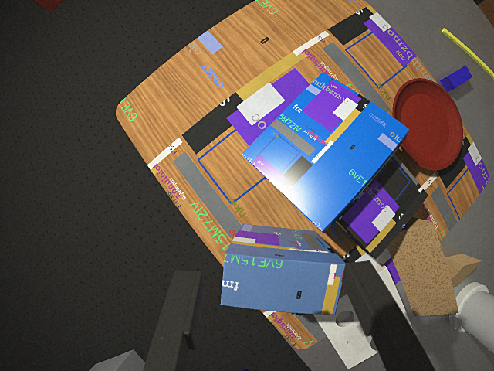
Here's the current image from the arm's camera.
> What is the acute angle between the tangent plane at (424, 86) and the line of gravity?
57 degrees
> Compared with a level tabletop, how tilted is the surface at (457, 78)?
0 degrees
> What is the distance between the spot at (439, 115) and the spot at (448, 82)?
5.8 cm
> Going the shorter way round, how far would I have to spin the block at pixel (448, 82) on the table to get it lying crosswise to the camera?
30 degrees
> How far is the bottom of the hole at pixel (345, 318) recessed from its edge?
1.7 cm
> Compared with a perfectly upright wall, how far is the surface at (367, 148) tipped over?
66 degrees
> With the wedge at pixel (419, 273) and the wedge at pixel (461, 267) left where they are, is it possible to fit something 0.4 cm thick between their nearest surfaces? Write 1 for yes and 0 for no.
1
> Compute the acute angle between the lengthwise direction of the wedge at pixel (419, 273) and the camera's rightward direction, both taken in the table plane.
60 degrees
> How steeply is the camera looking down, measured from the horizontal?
85 degrees
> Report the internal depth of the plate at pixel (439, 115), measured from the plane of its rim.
1.2 cm
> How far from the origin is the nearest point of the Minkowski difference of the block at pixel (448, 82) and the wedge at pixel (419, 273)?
20.8 cm
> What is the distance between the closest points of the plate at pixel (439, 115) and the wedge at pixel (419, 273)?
6.8 cm
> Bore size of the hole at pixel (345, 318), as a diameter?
2.7 cm
